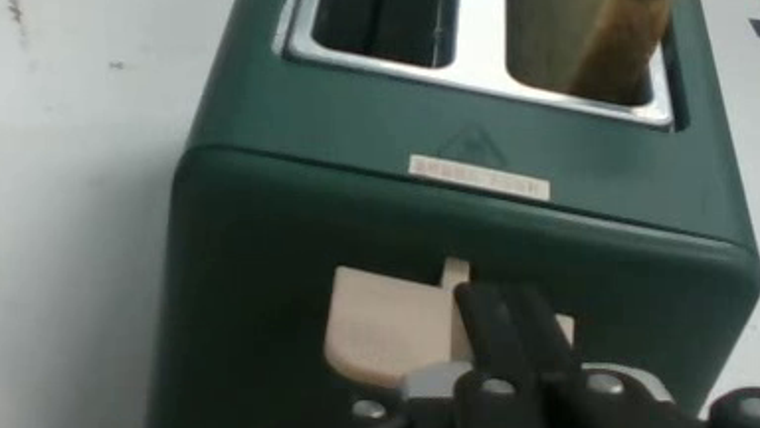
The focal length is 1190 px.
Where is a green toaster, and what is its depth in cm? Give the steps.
Position in the image: (369, 135)
Edges: (192, 127), (741, 184)
Apparent span = √((741 - 192)² + (184 - 127)²) = 552 px
Real span ≈ 12.3 cm
Distance from the camera = focal length · real span / apparent span = 1190 · 12.3 / 552 = 26.5 cm
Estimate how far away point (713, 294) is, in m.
0.25
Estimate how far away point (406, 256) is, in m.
0.26
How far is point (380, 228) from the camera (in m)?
0.25
